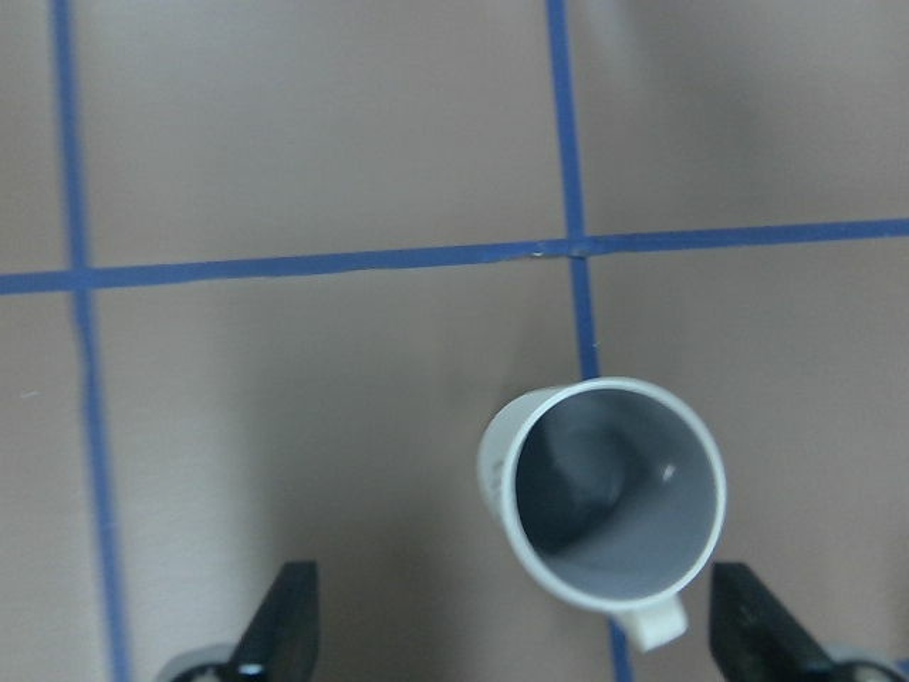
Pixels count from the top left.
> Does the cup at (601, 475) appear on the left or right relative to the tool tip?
right
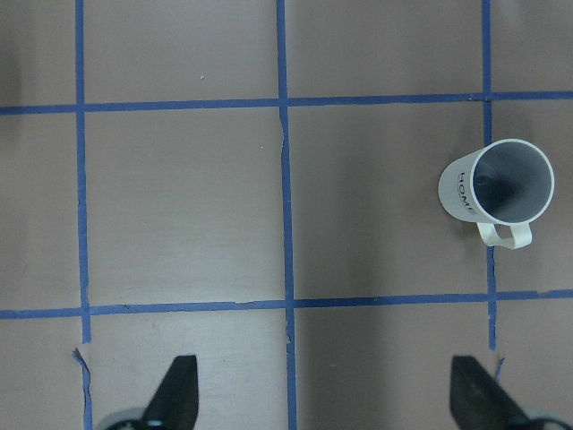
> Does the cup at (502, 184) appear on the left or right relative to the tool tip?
right
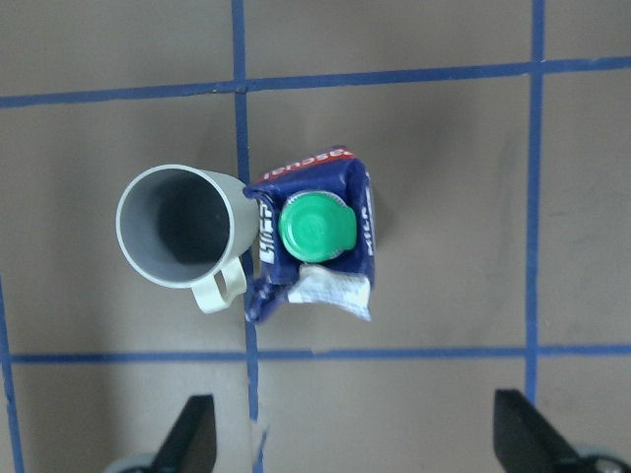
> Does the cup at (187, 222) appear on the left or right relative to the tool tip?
left
